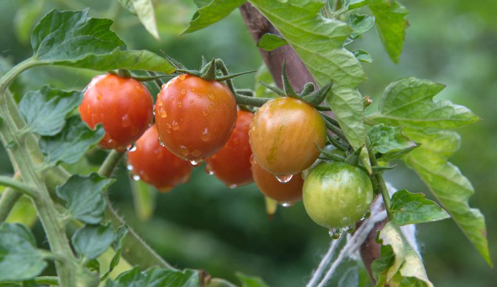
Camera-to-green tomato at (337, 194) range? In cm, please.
35.4
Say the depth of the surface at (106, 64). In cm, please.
33.6
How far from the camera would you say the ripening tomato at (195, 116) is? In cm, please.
38.3
